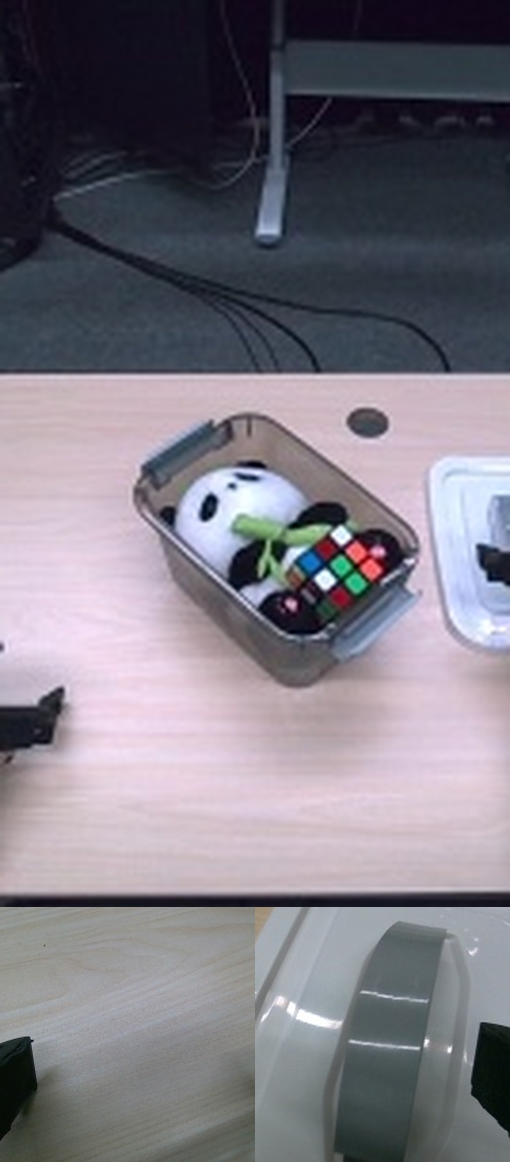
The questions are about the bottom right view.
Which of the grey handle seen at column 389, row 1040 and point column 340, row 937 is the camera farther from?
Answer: Point column 340, row 937
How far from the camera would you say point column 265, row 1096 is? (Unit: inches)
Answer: 5.4 in
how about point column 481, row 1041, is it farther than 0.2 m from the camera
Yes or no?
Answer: No
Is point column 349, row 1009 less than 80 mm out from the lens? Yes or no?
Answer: No
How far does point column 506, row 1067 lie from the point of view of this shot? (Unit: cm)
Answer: 8.8 cm
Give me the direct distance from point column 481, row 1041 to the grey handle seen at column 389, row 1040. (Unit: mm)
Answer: 27 mm
